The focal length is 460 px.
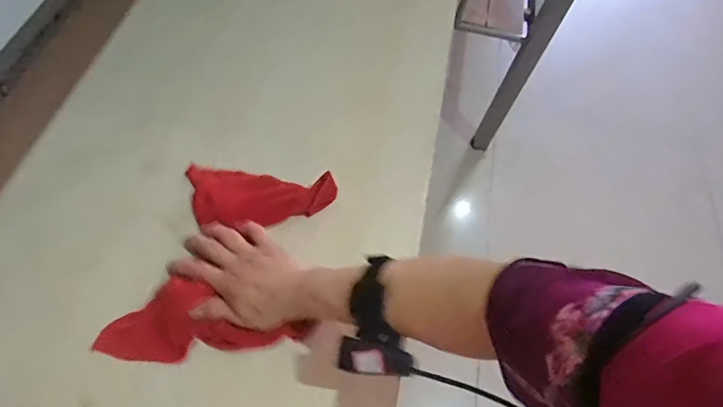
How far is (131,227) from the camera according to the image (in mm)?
554

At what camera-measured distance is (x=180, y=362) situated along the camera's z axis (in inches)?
18.68

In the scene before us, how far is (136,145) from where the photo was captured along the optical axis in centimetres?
61.2

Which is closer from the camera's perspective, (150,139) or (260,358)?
(260,358)

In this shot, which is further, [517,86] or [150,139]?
[517,86]

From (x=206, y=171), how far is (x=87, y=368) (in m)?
0.252

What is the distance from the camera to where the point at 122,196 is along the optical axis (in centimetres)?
57.2

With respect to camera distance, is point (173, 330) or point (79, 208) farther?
point (79, 208)

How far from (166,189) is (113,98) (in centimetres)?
16.8

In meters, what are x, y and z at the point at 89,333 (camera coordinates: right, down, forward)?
(-0.286, 0.136, 0.481)

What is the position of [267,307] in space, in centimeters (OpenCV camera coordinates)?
(-9.6, 10.7, 46.9)

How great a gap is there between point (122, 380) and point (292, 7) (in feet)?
2.303

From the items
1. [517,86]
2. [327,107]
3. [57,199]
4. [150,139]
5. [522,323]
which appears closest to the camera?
[522,323]

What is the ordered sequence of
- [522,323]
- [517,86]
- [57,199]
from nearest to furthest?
[522,323]
[57,199]
[517,86]

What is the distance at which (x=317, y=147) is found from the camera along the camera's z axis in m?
0.925

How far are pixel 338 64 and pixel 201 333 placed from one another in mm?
567

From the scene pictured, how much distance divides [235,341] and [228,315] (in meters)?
0.033

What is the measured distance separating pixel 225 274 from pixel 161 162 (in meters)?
0.209

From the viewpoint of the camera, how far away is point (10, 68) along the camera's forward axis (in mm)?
632

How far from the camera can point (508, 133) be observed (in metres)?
1.532

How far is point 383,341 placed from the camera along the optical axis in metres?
0.411

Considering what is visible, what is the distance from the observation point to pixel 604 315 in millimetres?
265

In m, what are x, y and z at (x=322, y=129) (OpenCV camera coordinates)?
(-0.078, -0.147, 0.914)
